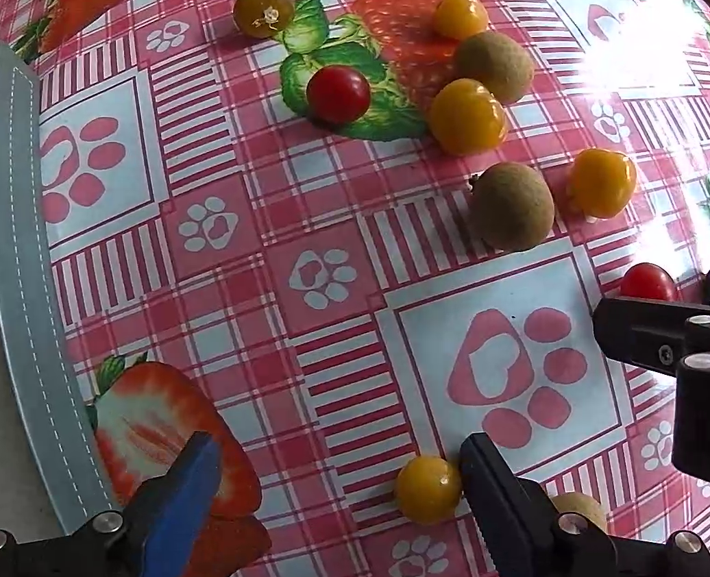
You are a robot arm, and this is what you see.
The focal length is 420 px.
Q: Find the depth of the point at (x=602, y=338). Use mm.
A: 118 millimetres
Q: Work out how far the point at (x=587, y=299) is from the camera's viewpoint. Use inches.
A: 5.0 inches
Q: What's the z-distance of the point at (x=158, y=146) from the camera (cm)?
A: 13.4 centimetres
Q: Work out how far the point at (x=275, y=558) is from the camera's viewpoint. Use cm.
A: 11.2 centimetres
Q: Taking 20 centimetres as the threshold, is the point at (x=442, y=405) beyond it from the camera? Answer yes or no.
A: no
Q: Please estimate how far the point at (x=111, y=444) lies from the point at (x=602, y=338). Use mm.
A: 164 millimetres
